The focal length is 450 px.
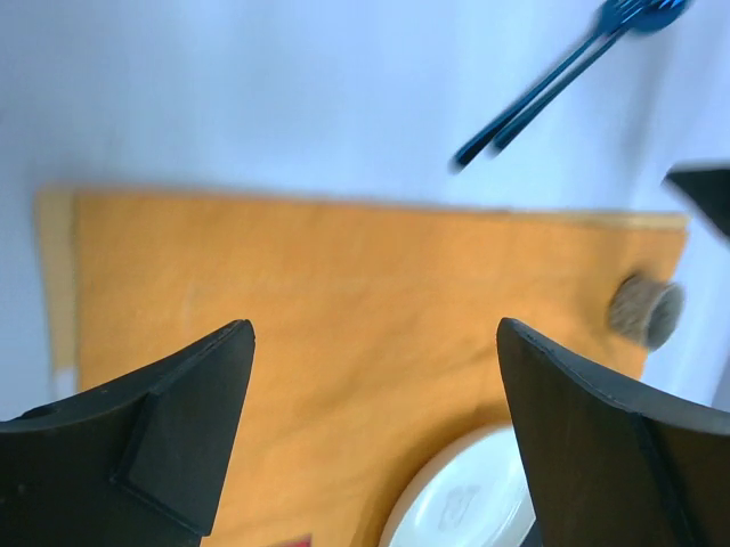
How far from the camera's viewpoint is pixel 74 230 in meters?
0.185

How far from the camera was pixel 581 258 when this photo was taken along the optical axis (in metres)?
0.389

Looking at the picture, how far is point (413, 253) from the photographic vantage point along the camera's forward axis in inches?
11.28

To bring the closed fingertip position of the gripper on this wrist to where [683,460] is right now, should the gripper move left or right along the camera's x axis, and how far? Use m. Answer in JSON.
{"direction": "right", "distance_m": 0.041}

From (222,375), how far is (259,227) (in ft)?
0.390

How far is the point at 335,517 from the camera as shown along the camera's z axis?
1.051 feet

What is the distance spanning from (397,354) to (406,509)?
0.119 meters

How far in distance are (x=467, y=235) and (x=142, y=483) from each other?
0.259 m

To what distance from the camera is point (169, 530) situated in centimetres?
9.1

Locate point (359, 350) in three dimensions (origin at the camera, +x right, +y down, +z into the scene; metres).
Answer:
(-0.007, 0.049, 0.286)

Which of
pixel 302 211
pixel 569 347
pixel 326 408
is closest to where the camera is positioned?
pixel 302 211

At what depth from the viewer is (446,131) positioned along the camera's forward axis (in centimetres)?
27.5

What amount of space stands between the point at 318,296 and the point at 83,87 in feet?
0.483

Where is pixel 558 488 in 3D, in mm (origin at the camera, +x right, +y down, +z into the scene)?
(42, 48, 100)

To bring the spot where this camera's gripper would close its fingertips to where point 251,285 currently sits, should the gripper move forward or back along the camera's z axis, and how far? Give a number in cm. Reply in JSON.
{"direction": "forward", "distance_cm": 8.5}

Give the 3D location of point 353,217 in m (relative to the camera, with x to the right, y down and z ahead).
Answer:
(-0.010, -0.033, 0.255)

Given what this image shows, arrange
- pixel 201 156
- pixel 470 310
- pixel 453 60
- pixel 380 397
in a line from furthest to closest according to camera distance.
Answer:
pixel 470 310 → pixel 380 397 → pixel 453 60 → pixel 201 156

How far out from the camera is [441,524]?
0.396m

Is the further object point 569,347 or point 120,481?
point 569,347

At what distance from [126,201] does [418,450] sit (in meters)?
0.270

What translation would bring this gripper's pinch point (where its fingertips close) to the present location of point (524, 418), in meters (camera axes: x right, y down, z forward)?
(0.041, 0.021, -0.027)

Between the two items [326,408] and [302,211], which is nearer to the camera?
[302,211]

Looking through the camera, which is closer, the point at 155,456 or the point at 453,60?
the point at 155,456

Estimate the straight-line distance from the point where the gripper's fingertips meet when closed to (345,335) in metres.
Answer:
0.130

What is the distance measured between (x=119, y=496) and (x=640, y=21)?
0.433 m

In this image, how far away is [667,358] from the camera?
1.877ft

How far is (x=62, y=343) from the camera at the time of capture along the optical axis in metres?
0.195
